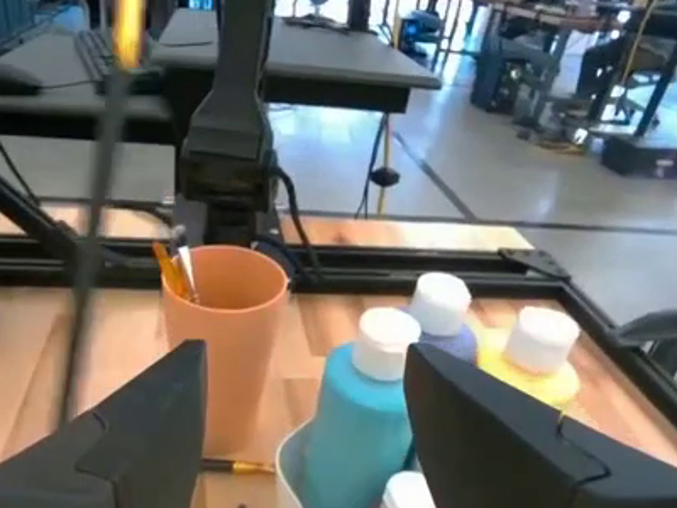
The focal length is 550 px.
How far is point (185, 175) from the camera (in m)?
0.505
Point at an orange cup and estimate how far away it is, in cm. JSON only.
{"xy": [225, 336], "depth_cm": 31.7}
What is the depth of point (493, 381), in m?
0.085
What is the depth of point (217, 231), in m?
0.538
